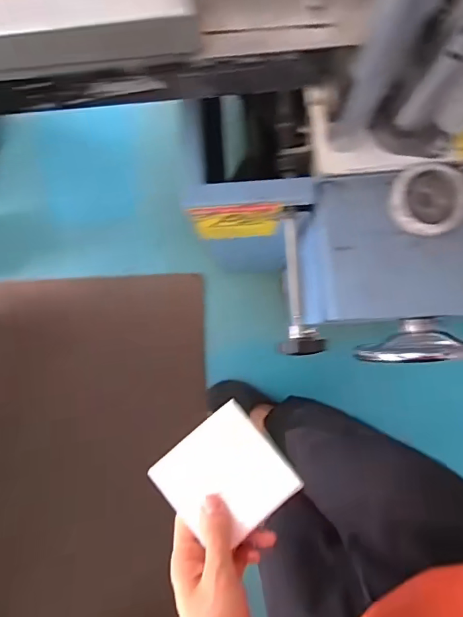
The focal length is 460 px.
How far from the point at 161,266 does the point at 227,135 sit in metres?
0.46

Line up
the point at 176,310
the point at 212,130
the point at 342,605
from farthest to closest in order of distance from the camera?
the point at 176,310
the point at 212,130
the point at 342,605

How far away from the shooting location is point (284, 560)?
0.61m

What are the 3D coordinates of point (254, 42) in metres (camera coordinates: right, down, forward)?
(0.019, -0.220, 0.381)

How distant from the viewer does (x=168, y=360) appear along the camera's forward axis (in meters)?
1.23

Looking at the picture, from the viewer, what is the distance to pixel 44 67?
1.229ft

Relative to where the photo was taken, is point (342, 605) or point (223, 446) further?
point (342, 605)

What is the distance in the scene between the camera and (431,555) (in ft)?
1.63

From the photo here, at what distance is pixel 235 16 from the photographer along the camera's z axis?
1.258 ft

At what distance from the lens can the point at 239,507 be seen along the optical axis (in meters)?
0.39

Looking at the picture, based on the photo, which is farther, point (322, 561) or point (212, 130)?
point (212, 130)

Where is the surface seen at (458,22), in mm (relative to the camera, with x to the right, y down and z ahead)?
(157, -199, 320)

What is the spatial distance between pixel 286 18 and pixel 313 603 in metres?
0.58

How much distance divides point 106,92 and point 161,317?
0.87 m

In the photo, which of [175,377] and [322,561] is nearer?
[322,561]

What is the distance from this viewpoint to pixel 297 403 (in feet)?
3.67

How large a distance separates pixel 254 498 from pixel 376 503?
0.22 meters

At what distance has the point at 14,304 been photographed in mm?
1239

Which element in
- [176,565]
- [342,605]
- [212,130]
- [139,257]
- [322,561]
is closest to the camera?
[176,565]

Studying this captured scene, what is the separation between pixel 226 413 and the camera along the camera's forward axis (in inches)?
16.07

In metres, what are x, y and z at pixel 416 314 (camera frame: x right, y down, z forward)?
(0.219, 0.007, 0.547)

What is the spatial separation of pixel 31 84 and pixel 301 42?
0.776 ft

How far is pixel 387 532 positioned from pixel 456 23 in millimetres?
497
